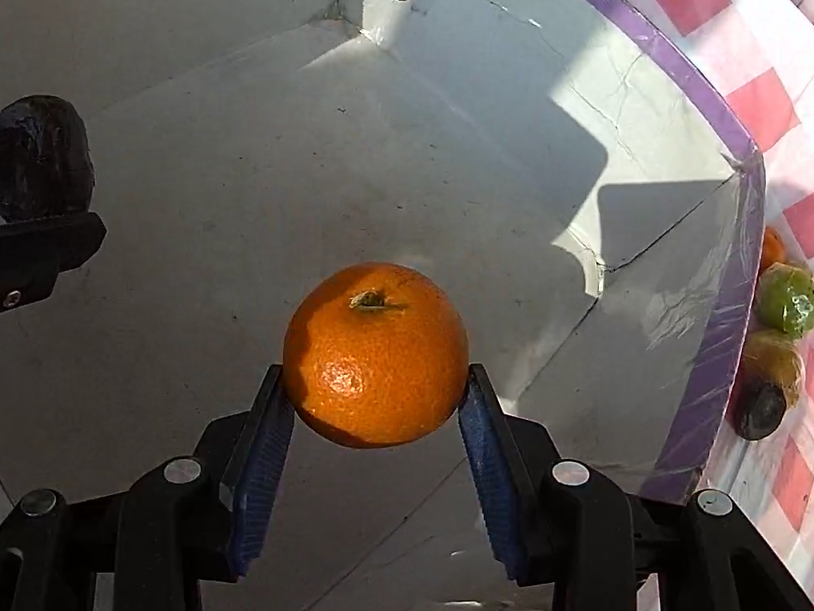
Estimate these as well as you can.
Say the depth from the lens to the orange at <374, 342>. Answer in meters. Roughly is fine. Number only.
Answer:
0.10
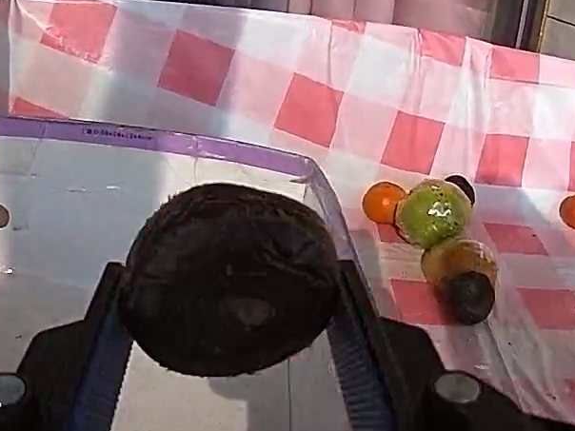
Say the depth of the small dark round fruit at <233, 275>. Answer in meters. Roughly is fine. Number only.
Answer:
0.10
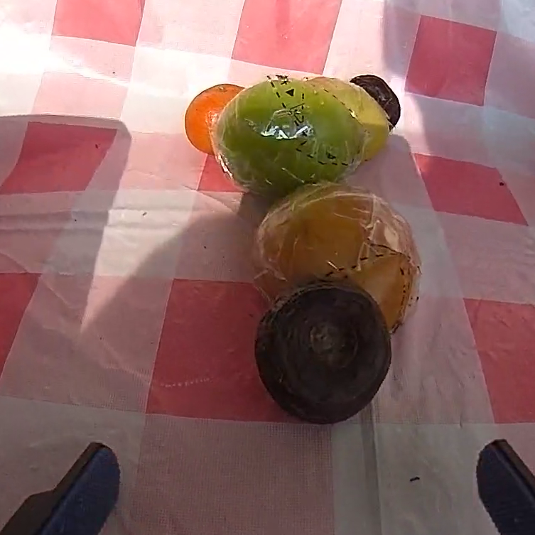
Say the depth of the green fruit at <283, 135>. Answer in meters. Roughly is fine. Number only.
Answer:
0.15
